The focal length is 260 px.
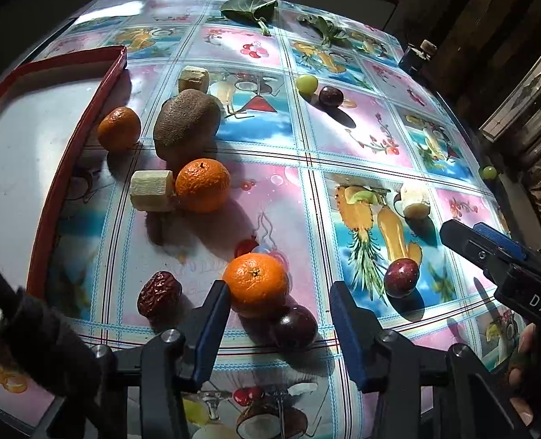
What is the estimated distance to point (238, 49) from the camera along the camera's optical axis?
28.8 cm

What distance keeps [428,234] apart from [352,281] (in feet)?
0.34

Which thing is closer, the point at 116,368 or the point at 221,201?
the point at 116,368

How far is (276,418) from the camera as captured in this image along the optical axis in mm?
111

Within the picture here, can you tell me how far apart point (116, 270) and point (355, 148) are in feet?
0.75

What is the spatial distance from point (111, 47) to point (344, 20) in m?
0.50

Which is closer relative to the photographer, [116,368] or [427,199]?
[116,368]

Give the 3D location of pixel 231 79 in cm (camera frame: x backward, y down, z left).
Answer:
(-24.8, -15.2, 4.4)

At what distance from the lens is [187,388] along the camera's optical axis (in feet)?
0.21

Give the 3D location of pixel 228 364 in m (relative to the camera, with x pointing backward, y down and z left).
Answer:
(-0.124, 0.080, 0.024)

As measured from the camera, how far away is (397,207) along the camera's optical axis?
21.3 cm

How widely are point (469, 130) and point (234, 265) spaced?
1.620 ft

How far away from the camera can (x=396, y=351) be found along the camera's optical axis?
66 millimetres

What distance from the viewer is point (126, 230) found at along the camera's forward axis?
0.486 feet

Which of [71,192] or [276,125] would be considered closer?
[71,192]

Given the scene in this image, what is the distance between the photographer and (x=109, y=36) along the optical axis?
10.53 inches

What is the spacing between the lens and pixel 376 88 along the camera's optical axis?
326 millimetres

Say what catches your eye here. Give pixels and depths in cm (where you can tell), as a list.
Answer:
- dark plum [295, 327]: 12.4 cm
- dark cable [13, 305]
- red tray [76, 138]: 14.1 cm
